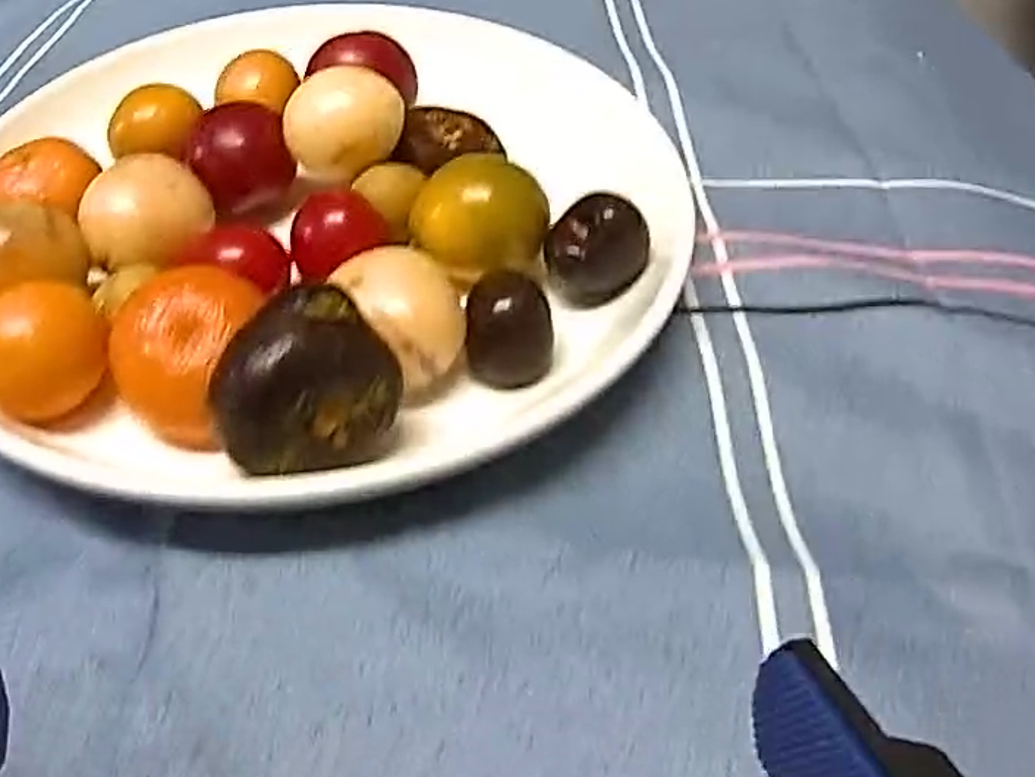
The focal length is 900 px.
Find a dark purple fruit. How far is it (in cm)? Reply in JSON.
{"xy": [307, 381], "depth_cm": 20.3}
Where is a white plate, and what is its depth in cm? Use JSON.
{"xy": [634, 129], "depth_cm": 29.3}
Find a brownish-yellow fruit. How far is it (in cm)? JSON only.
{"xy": [18, 257], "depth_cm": 24.2}
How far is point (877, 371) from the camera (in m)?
0.241
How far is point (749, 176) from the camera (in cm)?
30.7
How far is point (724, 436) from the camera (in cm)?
23.5
